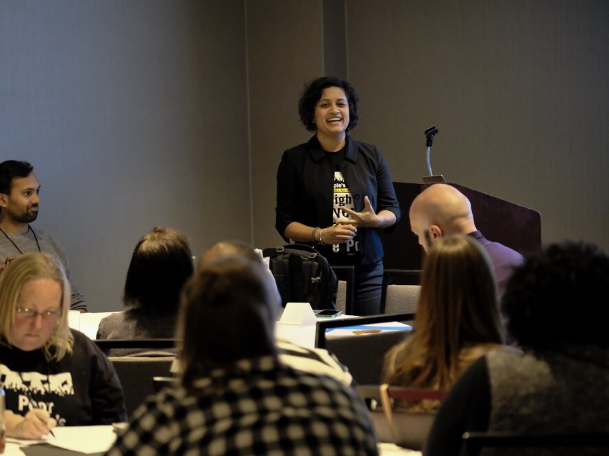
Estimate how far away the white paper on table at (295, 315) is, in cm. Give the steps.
Opposite edges: (280, 317), (316, 320)
Actual size across the view ≈ 16.0 cm
Size in pixels = √((316 − 280)² + (320 − 317)²) = 36 px
Focal length ≈ 1740 px
Depth = focal length × actual size ÷ size in pixels = 1740 × 16.0 ÷ 36 = 773.3 cm
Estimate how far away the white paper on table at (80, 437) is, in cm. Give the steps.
Opposite edges: (45, 440), (116, 438)
Actual size across the view ≈ 18.1 cm
Size in pixels = √((116 − 45)² + (440 − 438)²) = 71 px
Depth = focal length × actual size ÷ size in pixels = 1740 × 18.1 ÷ 71 = 443.6 cm
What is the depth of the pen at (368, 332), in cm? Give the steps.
Opposite edges: (353, 332), (381, 331)
Actual size across the view ≈ 11.7 cm
Size in pixels = √((381 − 353)² + (332 − 331)²) = 28 px
Depth = focal length × actual size ÷ size in pixels = 1740 × 11.7 ÷ 28 = 727.1 cm
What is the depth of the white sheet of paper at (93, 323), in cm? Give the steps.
Opposite edges: (72, 328), (118, 312)
Actual size across the view ≈ 23.2 cm
Size in pixels = √((118 − 72)² + (328 − 312)²) = 49 px
Depth = focal length × actual size ÷ size in pixels = 1740 × 23.2 ÷ 49 = 823.8 cm
